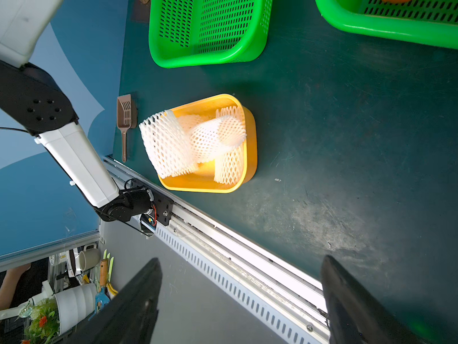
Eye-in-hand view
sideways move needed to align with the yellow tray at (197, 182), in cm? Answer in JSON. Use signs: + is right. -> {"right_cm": -9.0}
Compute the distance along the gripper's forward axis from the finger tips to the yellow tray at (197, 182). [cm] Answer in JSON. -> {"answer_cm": 29.7}
